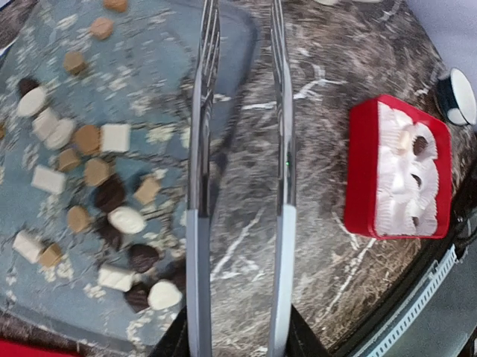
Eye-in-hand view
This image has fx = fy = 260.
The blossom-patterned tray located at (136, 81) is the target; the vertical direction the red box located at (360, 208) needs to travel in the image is up.
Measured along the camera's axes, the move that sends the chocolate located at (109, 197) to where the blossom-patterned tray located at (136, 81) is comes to 12 millimeters to the right, 126 millimeters up and 29 millimeters forward.
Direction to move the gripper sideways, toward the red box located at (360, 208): right.
